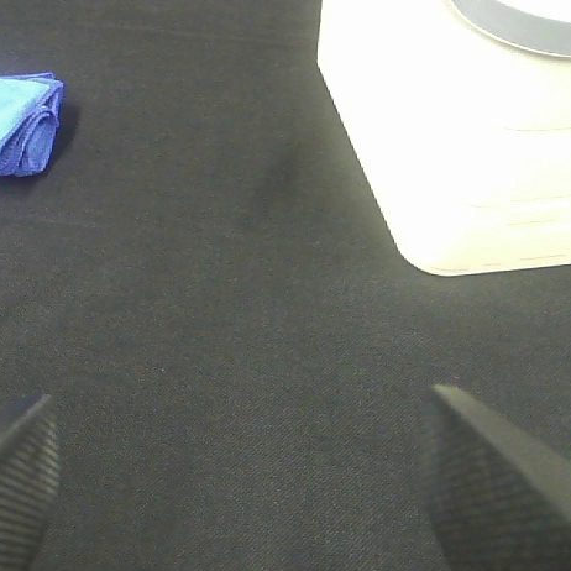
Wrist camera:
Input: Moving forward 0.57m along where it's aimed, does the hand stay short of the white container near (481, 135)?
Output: No.
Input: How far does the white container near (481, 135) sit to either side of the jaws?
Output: Right 5.6in.
